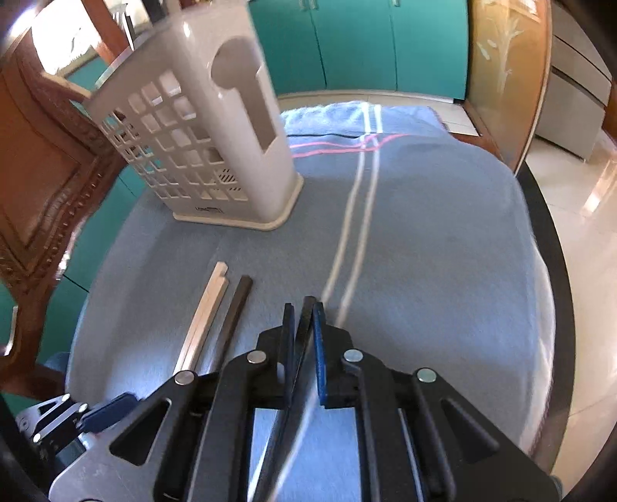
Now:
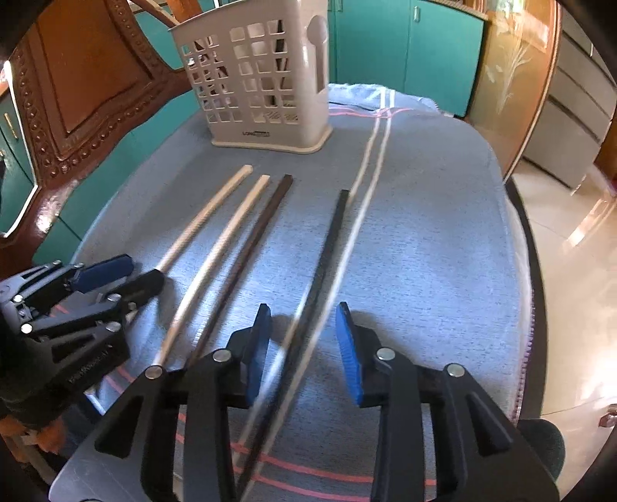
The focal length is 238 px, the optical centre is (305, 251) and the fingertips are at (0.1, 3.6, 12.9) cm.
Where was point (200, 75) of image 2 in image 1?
[129, 152]
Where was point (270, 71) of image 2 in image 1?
[189, 142]
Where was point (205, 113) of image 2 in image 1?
[153, 189]
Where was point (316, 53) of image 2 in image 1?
[242, 98]
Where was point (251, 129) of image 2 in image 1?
[202, 205]
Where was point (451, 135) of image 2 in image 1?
[460, 175]
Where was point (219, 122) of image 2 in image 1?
[169, 198]
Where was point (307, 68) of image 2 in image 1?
[234, 125]
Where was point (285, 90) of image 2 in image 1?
[216, 163]
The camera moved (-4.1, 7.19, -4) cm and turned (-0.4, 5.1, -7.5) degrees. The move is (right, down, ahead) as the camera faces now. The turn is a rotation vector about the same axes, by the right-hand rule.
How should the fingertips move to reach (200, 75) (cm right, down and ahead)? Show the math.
Same point in image 1: (129, 152)
Lens distortion: too large to triangulate
Estimated depth: about 16.9 cm
Right of the camera: about -10.2 cm
Down from the camera: about -17.2 cm
Offset = (right, down, depth) - fingertips = (-10.2, -17.2, 16.9) - (0.1, 3.6, 12.9) = (-10.3, -20.8, 4.0) cm
Between the fingers? no
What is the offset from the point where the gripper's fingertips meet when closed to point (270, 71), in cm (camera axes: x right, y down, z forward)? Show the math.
Same point in image 1: (189, 142)
Lens distortion: significant, but it mostly cancels in the depth
With the camera's turn undone = (189, 142) rotated by (0.4, -5.1, 7.5) degrees = (178, 118)
Parallax in x = 178 - 270 = -92 px
Pixels from centre = 178 - 305 = -127 px
Depth = (focal length * move right - pixels from centre * move ahead) / parallax = (238 * (-4.1) - (-127) * (-4)) / (-92) = (-975.8 - 508) / (-92) = -1483.8 / (-92) = 16.1 cm
Right of the camera: about -3.0 cm
Down from the camera: about -15.5 cm
Offset = (right, down, depth) - fingertips = (-3.0, -15.5, 16.1) - (0.1, 3.6, 12.9) = (-3.1, -19.1, 3.2) cm
Between the fingers? no
